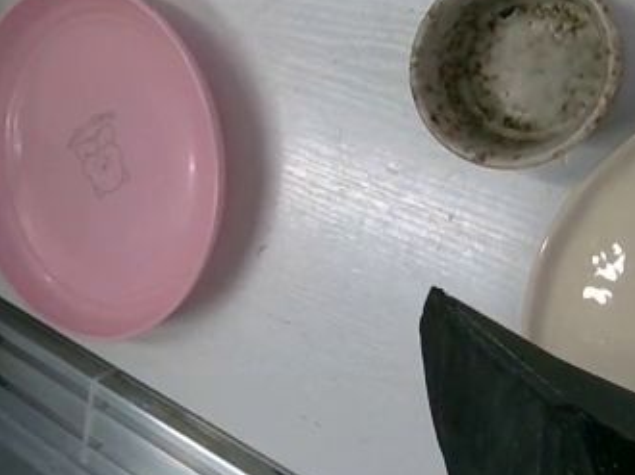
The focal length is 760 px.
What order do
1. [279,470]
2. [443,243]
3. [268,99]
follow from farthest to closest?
[279,470], [268,99], [443,243]

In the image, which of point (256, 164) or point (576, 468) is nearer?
point (576, 468)

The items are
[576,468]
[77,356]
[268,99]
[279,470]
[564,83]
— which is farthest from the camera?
[77,356]

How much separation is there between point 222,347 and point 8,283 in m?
0.15

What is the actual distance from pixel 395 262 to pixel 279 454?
12.7 cm

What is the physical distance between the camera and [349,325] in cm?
36.9

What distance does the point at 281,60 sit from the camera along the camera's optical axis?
361 millimetres

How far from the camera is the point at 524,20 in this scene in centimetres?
30.1

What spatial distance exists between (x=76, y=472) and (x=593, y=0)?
40.7cm

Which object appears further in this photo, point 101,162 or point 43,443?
point 43,443

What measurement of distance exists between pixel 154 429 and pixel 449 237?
21.8 cm

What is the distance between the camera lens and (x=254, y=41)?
0.37 m

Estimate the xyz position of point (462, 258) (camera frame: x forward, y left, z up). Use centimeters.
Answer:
(33.6, -6.2, -0.9)

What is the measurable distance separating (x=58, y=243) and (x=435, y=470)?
0.825 feet

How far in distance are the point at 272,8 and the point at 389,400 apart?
0.638ft

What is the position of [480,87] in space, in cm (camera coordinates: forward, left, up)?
(31.4, -6.5, 6.1)

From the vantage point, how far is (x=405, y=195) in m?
0.34

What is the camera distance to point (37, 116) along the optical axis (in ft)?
1.45

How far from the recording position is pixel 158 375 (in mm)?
434

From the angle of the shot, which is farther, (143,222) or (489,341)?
(143,222)

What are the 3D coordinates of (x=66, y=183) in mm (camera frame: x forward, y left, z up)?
(439, 150, 32)

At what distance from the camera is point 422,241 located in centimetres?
34.4

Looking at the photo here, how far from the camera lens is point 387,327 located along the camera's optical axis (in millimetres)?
359
